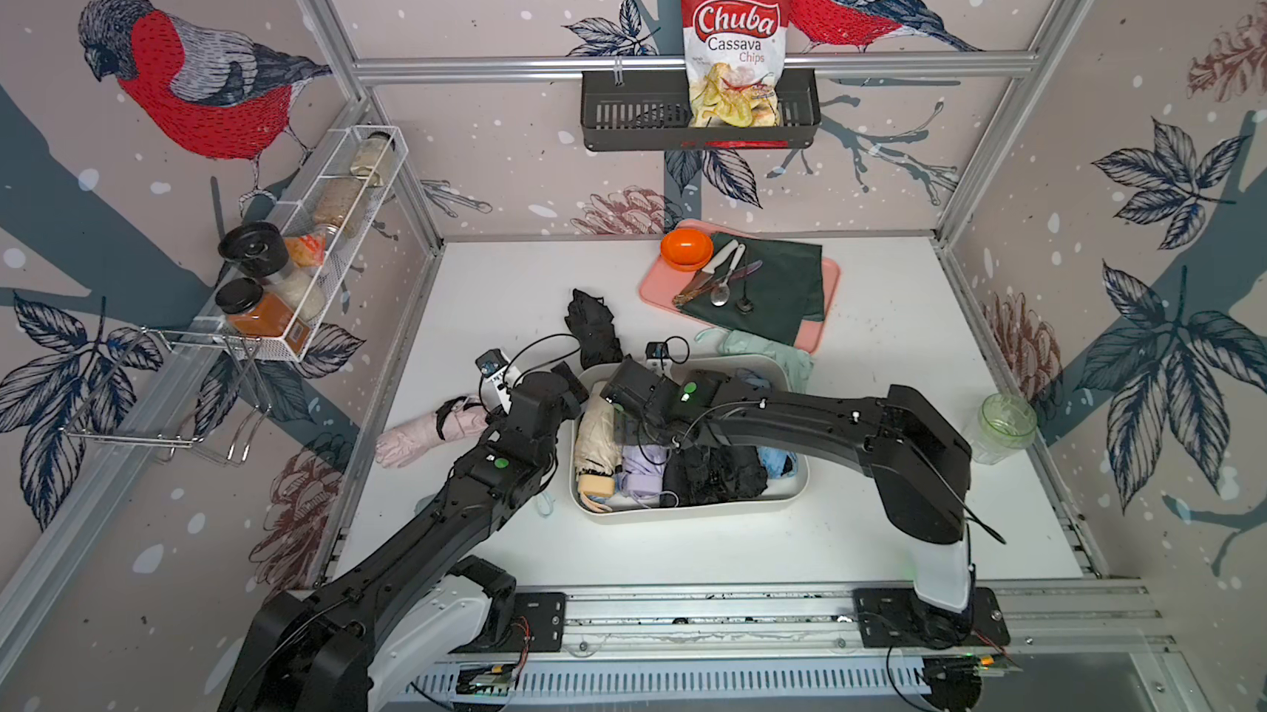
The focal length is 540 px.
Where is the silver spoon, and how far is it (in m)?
(721, 294), 1.121 m
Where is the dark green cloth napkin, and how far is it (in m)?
(767, 288), 1.119 m
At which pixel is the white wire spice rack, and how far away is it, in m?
(326, 224), 0.765 m
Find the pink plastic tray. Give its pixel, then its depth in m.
(710, 231), 1.229 m
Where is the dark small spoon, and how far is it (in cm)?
(746, 306), 108.0 cm
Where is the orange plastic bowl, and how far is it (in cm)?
(684, 249), 116.6 cm
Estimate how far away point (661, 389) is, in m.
0.67
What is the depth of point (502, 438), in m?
0.65
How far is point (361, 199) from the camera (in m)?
0.80
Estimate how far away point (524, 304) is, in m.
1.11
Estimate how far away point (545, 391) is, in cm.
64.3
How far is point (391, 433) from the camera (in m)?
0.89
